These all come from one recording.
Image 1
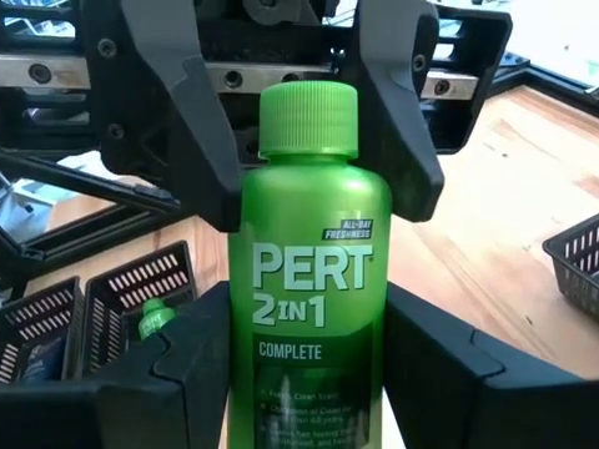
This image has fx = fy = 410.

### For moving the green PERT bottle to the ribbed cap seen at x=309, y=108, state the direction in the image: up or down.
up

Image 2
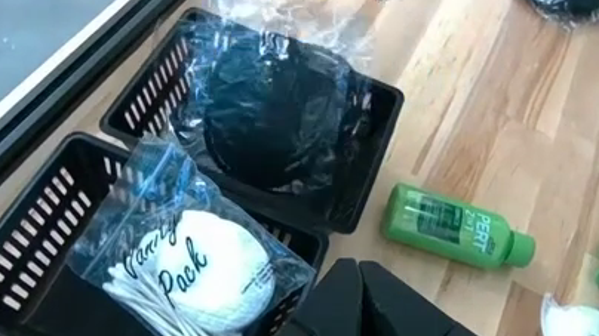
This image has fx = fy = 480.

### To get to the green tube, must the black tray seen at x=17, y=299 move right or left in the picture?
right

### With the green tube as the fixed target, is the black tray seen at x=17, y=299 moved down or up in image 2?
up

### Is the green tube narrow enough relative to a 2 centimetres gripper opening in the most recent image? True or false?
False

